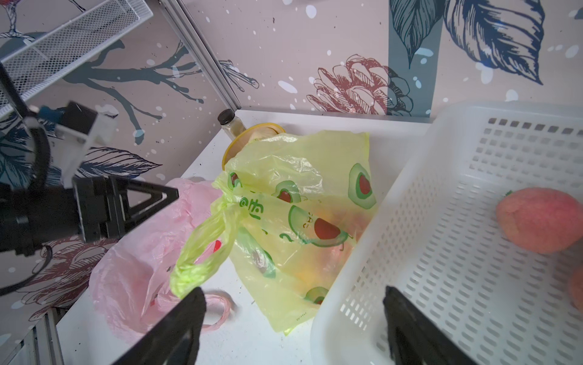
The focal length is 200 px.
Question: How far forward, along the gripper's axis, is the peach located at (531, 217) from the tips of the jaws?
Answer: Ignoring sideways offset, the peach located at (531, 217) is ahead of the fingertips along the gripper's pointing direction by 4.6in.

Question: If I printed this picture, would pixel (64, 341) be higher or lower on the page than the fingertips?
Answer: Pixel (64, 341) is lower in the picture.

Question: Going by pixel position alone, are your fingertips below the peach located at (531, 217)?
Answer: Yes.

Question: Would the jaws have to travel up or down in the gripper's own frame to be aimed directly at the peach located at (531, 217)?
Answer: In the end effector's frame, the vertical direction toward the peach located at (531, 217) is down.

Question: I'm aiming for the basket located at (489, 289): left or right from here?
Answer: Relative to the end effector, the basket located at (489, 289) falls on the right.

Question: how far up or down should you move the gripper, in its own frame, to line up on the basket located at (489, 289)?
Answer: For the arm to point straight at the basket located at (489, 289), its up/down shift in the gripper's own frame is 4.9in down.

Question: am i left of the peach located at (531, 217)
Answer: Yes.

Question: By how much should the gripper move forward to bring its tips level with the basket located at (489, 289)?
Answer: The gripper's remaining advance to be level with the basket located at (489, 289) is 3.9in.

